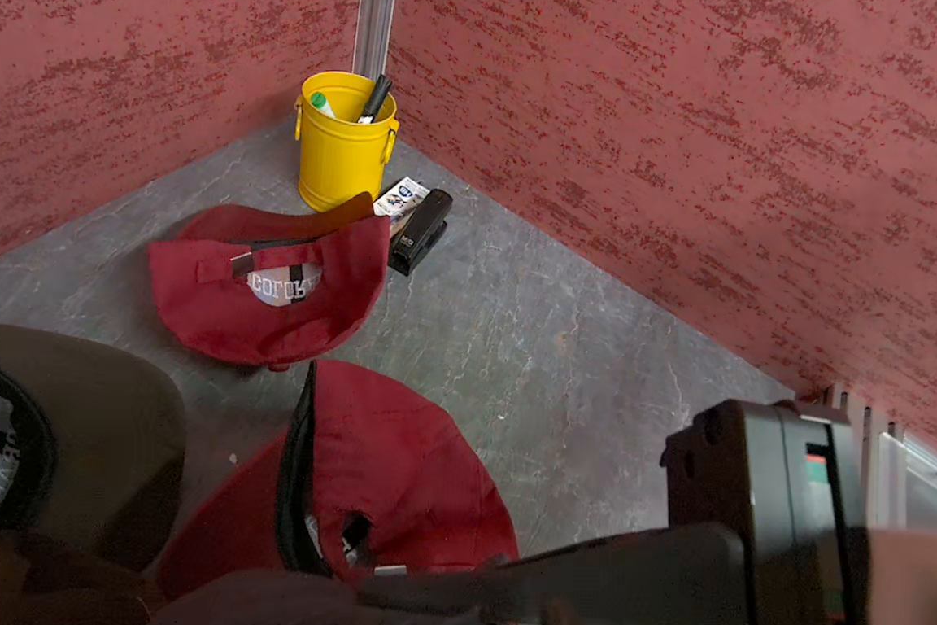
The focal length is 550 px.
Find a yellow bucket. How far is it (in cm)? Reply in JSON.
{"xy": [347, 150], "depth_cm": 56.6}
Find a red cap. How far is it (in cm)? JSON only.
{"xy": [266, 281], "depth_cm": 52.3}
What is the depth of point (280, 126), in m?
0.698
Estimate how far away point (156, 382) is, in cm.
36.3
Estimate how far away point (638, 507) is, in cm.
50.0
